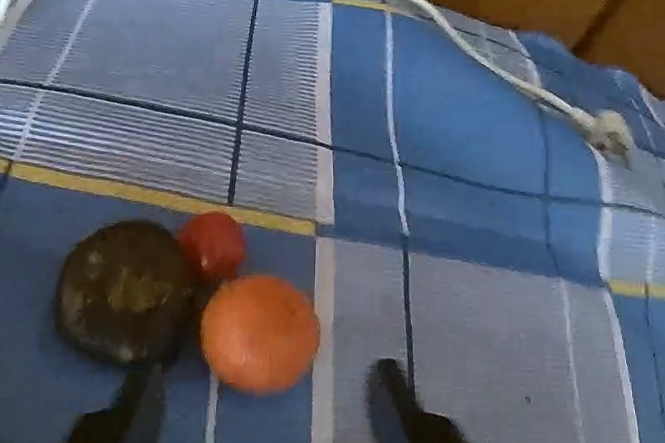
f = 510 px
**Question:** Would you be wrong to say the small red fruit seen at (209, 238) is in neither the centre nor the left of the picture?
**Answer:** Yes

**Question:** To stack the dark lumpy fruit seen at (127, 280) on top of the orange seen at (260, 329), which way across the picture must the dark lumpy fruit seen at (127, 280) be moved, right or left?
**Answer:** Right

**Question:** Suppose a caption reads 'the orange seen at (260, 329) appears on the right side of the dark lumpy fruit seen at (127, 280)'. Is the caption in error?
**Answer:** No

